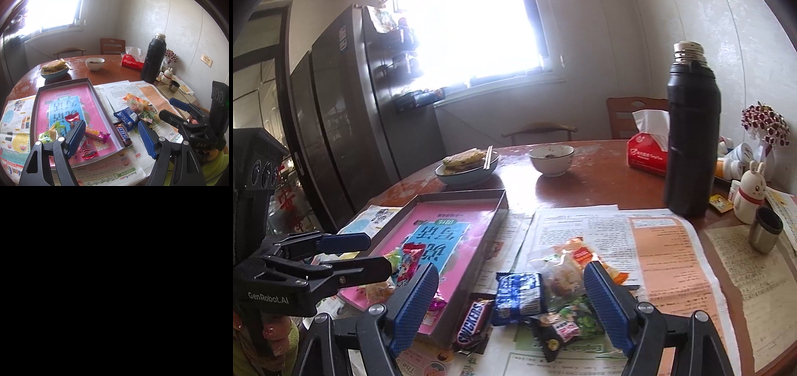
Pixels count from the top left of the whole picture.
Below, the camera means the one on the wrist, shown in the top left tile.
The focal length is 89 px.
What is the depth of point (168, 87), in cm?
48.2
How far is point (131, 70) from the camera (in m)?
0.58
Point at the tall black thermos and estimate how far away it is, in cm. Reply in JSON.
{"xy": [154, 60], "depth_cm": 40.0}
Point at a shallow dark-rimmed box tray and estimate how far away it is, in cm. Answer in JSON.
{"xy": [91, 85], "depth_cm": 32.7}
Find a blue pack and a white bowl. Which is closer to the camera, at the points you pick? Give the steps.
Blue pack: pixel (126, 116), depth ≈ 26.0 cm
White bowl: pixel (95, 64), depth ≈ 44.5 cm
Depths: 26.0 < 44.5
Closer to the camera: blue pack
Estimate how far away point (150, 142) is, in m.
0.07
